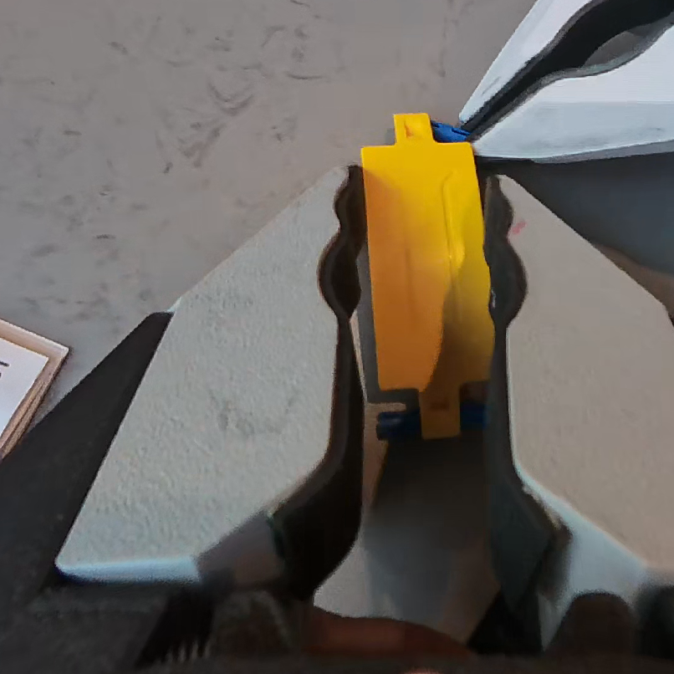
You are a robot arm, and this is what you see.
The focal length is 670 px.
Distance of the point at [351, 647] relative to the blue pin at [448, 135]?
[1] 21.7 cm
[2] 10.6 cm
2
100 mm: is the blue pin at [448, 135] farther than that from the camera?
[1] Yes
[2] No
1
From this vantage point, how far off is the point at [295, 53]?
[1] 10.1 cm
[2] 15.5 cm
2
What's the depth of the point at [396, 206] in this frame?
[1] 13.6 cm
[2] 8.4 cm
1
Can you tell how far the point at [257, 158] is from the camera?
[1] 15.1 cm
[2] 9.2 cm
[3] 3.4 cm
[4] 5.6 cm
1
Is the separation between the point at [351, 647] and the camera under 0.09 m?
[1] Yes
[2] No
2
